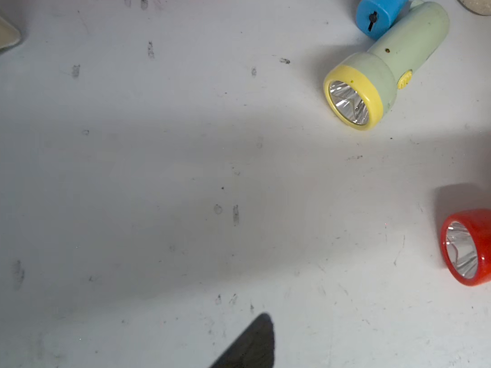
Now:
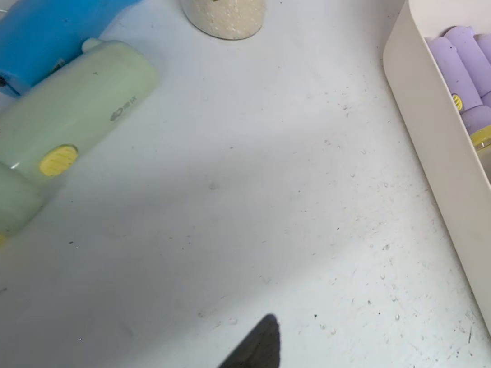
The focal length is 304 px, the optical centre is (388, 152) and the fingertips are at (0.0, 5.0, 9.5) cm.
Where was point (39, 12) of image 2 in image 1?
out of view
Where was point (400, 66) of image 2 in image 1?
out of view
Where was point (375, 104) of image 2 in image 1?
out of view
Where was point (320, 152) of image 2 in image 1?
out of view
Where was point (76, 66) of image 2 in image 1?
[417, 15]
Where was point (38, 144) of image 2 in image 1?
[402, 66]
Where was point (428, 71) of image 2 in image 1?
out of view
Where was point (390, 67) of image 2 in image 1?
out of view
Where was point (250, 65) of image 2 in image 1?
[490, 38]
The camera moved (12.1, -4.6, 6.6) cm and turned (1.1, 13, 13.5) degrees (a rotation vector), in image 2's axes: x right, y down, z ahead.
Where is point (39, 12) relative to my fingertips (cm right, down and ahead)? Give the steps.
Same point in image 1: out of view, so can't triangulate
Depth by eye ≈ 17.2 cm
Right of the camera ≈ -19.9 cm
Down from the camera ≈ -7.5 cm
Offset = (right, down, depth) − fingertips = (-19.9, -7.5, 17.2) − (0.0, 5.0, 9.5) = (-19.9, -12.5, 7.7) cm
Would the fingertips close on that exact spot? no
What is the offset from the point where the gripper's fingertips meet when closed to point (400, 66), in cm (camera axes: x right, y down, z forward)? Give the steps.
Same point in image 1: out of view, so can't triangulate
Depth by eye ≈ 28.7 cm
Right of the camera ≈ 1.1 cm
Down from the camera ≈ -7.7 cm
Offset = (right, down, depth) − fingertips = (1.1, -7.7, 28.7) − (0.0, 5.0, 9.5) = (1.1, -12.7, 19.2) cm
Would the fingertips close on that exact spot? no
